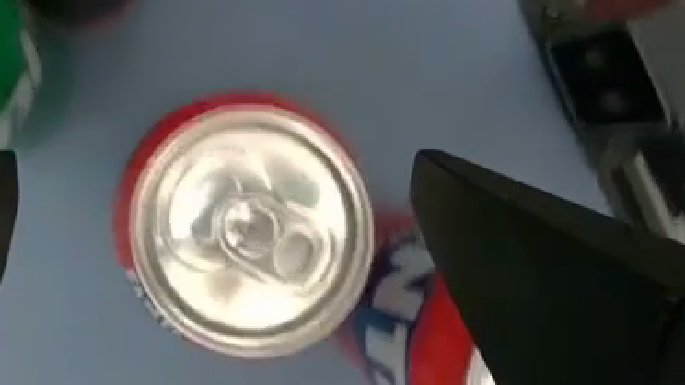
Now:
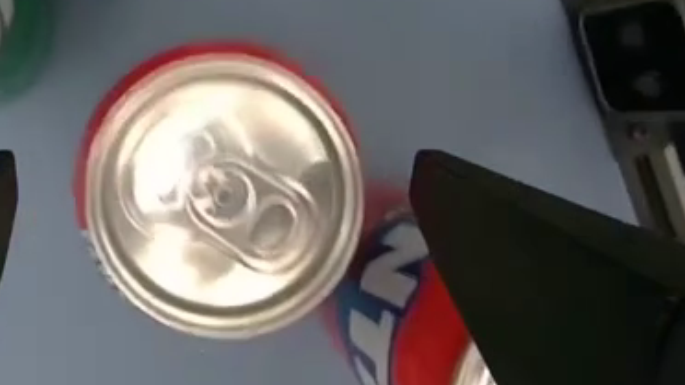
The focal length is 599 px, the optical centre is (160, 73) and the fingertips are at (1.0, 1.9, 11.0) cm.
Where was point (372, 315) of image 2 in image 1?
[387, 329]
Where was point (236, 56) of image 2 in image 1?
[253, 106]
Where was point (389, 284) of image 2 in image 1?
[400, 300]
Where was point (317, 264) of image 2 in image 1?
[337, 285]
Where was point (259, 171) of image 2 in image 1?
[280, 207]
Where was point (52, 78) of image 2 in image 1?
[74, 124]
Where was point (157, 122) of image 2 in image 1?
[188, 169]
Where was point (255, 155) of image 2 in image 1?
[275, 194]
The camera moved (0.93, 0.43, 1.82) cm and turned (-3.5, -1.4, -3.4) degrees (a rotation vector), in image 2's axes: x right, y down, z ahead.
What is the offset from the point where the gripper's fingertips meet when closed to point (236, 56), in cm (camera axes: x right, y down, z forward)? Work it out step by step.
Match in image 1: (253, 106)
Lens distortion: small
Corrected for the turn = (253, 106) rotated by (3.5, 1.4, 3.4) degrees = (267, 75)
Shift in x = 267 - 236 = 31 px
Pixels from centre = 267 - 160 = 107 px
Depth = (focal length · move right - pixels from centre · move ahead) / shift = (599 · 0.93 - 107 · 1.82) / 31 = (557.07 - 194.74) / 31 = 362.33 / 31 = 11.7 cm
Right of the camera = (x - centre x) · depth / focal length = (236 - 160) · 11.7 / 599 = 1.5 cm
Down from the camera = (y - centre y) · depth / focal length = (56 - 73) · 11.7 / 599 = -0.3 cm
Offset = (right, down, depth) - fingertips = (1.5, -0.3, 11.7) - (1.0, 1.9, 11.0) = (0.5, -2.2, 0.7) cm
Is that point where the fingertips would close? no
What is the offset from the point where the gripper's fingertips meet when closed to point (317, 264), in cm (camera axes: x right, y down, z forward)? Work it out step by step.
Match in image 1: (337, 285)
Lens distortion: small
Corrected for the turn = (337, 285) rotated by (3.5, 1.4, 3.4) degrees = (338, 256)
Shift in x = 338 - 317 = 21 px
Pixels from centre = 338 - 160 = 178 px
Depth = (focal length · move right - pixels from centre · move ahead) / shift = (599 · 0.93 - 178 · 1.82) / 21 = (557.07 - 323.96) / 21 = 233.11 / 21 = 11.1 cm
Right of the camera = (x - centre x) · depth / focal length = (317 - 160) · 11.1 / 599 = 2.9 cm
Down from the camera = (y - centre y) · depth / focal length = (264 - 73) · 11.1 / 599 = 3.5 cm
Offset = (right, down, depth) - fingertips = (2.9, 3.5, 11.1) - (1.0, 1.9, 11.0) = (1.9, 1.6, 0.1) cm
Is that point where the fingertips would close? maybe
